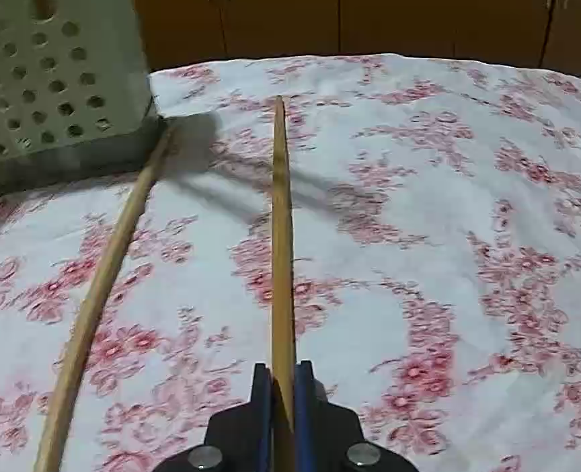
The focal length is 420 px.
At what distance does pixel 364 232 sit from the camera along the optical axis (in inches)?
6.98

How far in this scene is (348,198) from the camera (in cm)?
19.4

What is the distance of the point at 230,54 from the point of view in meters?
1.290

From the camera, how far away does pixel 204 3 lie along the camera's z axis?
1.149 meters

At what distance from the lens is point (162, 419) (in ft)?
0.397

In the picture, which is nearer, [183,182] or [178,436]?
[178,436]

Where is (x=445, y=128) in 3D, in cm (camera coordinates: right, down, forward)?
(9.6, -6.9, 24.0)

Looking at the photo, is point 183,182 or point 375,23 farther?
point 375,23

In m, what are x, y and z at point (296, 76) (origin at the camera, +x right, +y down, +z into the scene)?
(0.005, -0.118, 0.290)

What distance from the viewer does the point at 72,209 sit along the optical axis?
7.88 inches

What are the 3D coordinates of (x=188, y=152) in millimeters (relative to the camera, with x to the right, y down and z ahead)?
(-57, -48, 227)

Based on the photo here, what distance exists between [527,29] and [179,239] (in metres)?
1.580

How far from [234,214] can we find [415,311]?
0.301ft

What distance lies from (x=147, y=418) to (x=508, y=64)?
1.645 metres

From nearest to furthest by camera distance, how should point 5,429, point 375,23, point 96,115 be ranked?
point 5,429 < point 96,115 < point 375,23

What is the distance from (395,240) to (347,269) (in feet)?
0.089

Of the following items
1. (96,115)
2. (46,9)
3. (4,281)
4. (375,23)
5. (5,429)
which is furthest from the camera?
(375,23)

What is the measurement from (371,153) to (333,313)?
0.350 ft

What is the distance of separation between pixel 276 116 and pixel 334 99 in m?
0.046

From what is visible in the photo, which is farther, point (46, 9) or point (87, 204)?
point (87, 204)

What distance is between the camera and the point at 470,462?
0.105m

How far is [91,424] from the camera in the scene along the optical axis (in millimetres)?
119

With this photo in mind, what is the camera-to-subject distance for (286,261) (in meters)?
0.165
